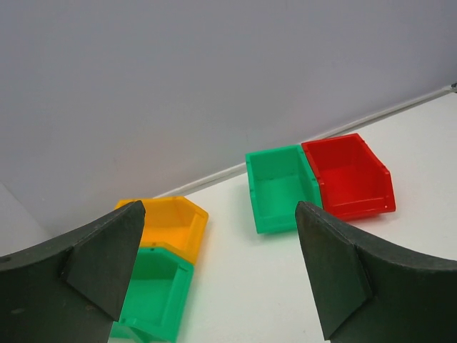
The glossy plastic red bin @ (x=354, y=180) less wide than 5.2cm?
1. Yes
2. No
2. No
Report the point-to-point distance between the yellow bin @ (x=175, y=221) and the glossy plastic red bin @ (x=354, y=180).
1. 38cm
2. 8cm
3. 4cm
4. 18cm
1. 38cm
